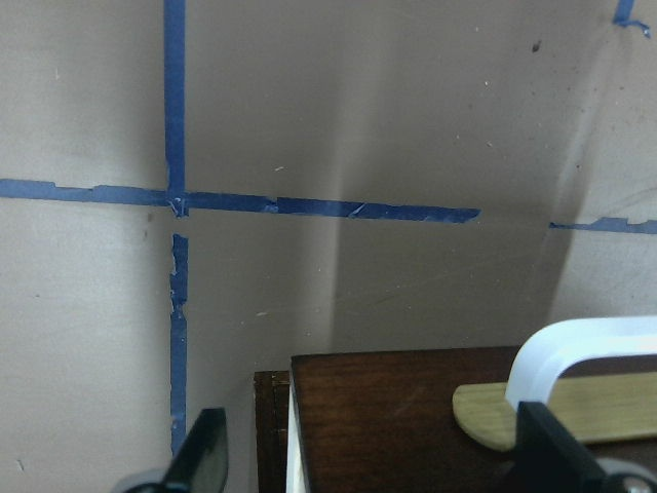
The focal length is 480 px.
Report the depth value at the spot at (267, 340).
(A) 4.2 cm (B) 31.3 cm (C) 16.1 cm (D) 8.3 cm

B

Range to the spot at (12, 473)?
(A) 45.0 cm (B) 32.0 cm (C) 16.2 cm (D) 22.8 cm

B

What's the depth of the spot at (378, 131) in this frame?
(A) 27.3 cm (B) 107.0 cm (C) 54.0 cm (D) 13.8 cm

A

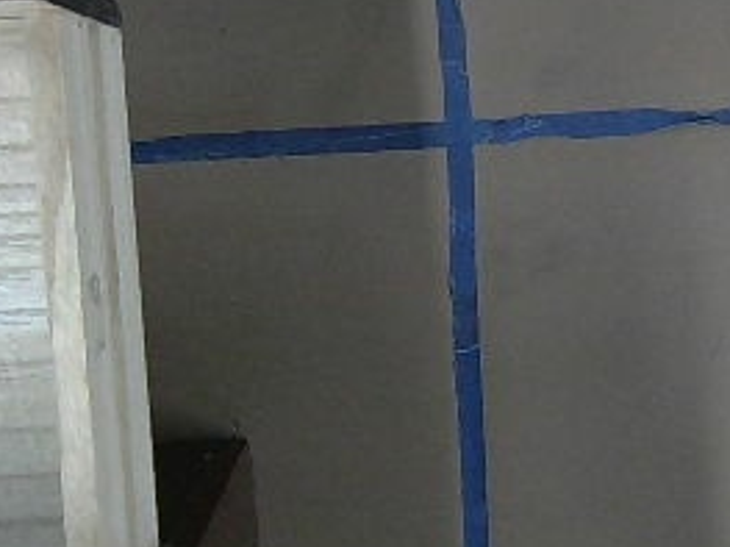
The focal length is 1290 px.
Report the depth value at the spot at (303, 212).
(A) 83.6 cm (B) 141.0 cm (C) 237.6 cm (D) 49.6 cm

D

Range to the spot at (31, 487)?
(A) 38.8 cm (B) 20.1 cm (C) 75.1 cm

A

What's the depth of the spot at (703, 45) in this frame?
(A) 47.9 cm (B) 23.5 cm

A

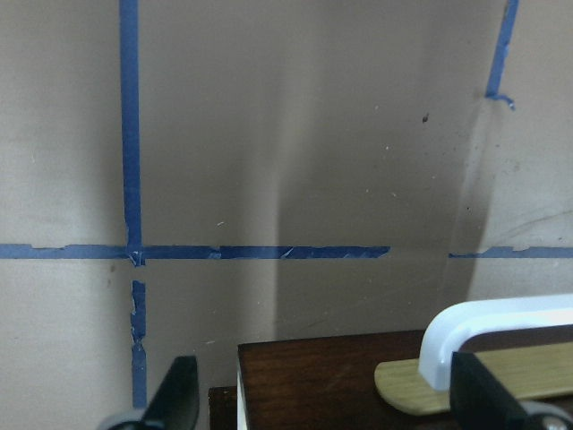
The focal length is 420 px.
Report the depth value at the spot at (511, 325).
(A) 19.7 cm (B) 37.9 cm

A

Range to the spot at (234, 55)?
(A) 25.4 cm (B) 11.6 cm

A

What's the depth of the spot at (159, 21) in this frame?
(A) 52.2 cm (B) 11.1 cm (C) 24.1 cm

C

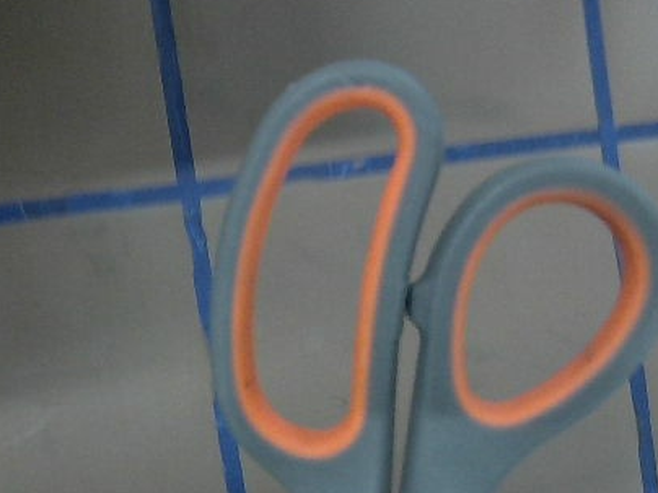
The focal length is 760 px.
Report the depth value at the spot at (536, 139).
(A) 27.4 cm (B) 43.4 cm (C) 17.3 cm (D) 10.9 cm

B

Range to the spot at (554, 448)?
(A) 42.9 cm (B) 66.4 cm

A

What's the depth of the spot at (157, 59) in this frame?
(A) 18.8 cm (B) 40.4 cm (C) 8.7 cm

B

